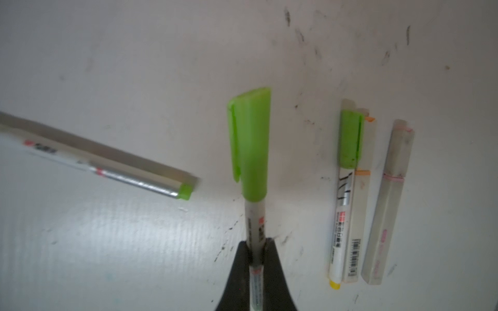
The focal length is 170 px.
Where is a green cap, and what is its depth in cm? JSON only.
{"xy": [351, 118], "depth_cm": 12.8}
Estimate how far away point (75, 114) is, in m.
0.102
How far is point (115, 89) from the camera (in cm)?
10.3
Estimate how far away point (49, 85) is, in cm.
9.8
